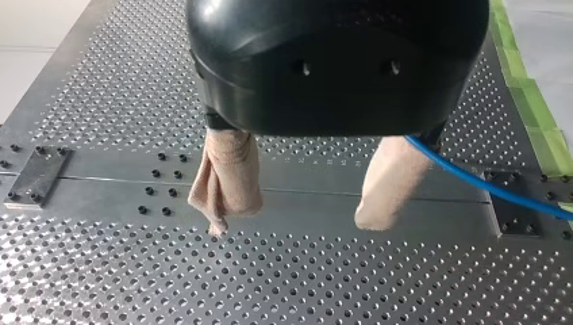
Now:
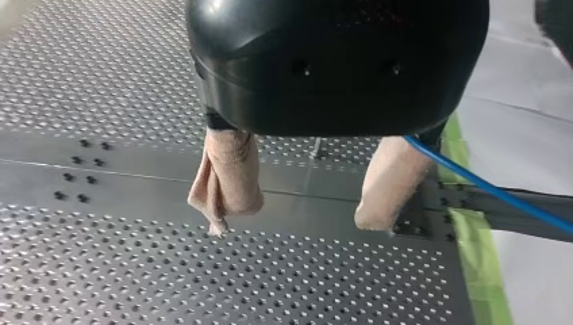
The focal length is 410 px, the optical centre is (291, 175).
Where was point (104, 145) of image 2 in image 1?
[182, 157]
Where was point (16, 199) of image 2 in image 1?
[102, 216]
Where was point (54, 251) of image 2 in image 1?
[144, 267]
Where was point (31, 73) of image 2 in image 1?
[102, 92]
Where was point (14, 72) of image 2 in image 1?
[86, 92]
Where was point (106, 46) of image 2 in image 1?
[171, 61]
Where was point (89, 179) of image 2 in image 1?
[171, 192]
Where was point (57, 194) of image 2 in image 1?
[141, 209]
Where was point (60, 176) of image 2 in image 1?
[142, 191]
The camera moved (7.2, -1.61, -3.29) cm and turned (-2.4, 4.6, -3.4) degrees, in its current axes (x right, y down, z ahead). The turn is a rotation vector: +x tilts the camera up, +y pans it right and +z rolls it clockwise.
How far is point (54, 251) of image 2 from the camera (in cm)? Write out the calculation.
Same point in image 1: (144, 267)
Lens distortion: small
Corrected for the turn = (144, 267) rotated by (2.4, -4.6, 3.4) degrees = (102, 242)
Disparity in x = 102 − 54 = 48 px
Pixels from centre = 102 − 291 = -189 px
Depth = (focal length × move right − pixels from centre × move ahead) / disparity = (410 × 7.2 − (-189) × (-3.29)) / 48 = (2952 − 621.81) / 48 = 2330.19 / 48 = 48.5 cm
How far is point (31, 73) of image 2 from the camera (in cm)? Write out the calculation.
Same point in image 1: (102, 92)
Lens distortion: small
Corrected for the turn = (102, 92) rotated by (2.4, -4.6, 3.4) degrees = (64, 57)
Disparity in x = 64 − 31 = 33 px
Pixels from centre = 64 − 291 = -227 px
Depth = (focal length × move right − pixels from centre × move ahead) / disparity = (410 × 7.2 − (-227) × (-3.29)) / 33 = (2952 − 746.83) / 33 = 2205.17 / 33 = 66.8 cm
